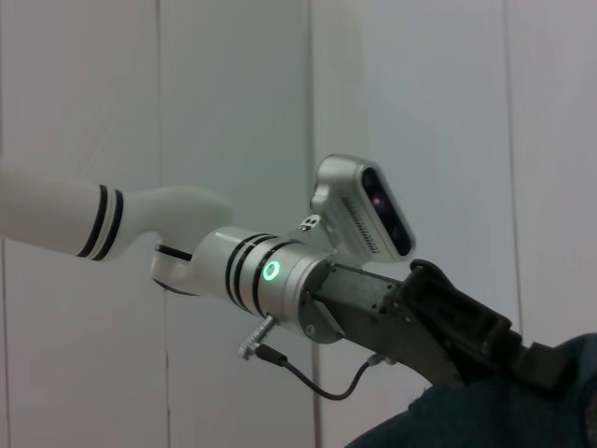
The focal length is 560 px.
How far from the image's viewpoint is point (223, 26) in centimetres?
118.5

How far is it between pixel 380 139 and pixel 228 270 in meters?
0.534

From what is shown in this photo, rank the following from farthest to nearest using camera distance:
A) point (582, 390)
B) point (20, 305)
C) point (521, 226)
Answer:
1. point (20, 305)
2. point (521, 226)
3. point (582, 390)

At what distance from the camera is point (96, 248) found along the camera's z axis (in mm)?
480

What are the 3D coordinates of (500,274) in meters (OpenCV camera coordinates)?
(0.221, 0.056, 0.644)

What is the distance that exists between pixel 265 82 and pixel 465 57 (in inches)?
23.43

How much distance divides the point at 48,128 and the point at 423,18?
781 mm

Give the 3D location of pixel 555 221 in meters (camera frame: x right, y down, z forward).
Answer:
(0.249, -0.004, 0.567)

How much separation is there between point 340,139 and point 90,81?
0.527 metres

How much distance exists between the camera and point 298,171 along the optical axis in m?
1.226

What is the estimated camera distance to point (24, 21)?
1127 mm

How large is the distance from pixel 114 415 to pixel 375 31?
2.938 feet

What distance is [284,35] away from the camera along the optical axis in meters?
1.215

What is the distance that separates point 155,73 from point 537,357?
1.067 metres

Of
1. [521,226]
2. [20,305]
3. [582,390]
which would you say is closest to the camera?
[582,390]

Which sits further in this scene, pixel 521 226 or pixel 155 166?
pixel 155 166

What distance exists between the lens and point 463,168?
2.297 ft

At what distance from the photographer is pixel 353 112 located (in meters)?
0.990

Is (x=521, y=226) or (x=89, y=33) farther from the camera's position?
(x=89, y=33)

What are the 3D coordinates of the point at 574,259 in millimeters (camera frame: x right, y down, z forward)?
(258, 33, 547)

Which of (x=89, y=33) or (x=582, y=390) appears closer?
(x=582, y=390)

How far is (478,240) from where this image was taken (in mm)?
678

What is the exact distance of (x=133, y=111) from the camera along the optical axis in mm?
1168
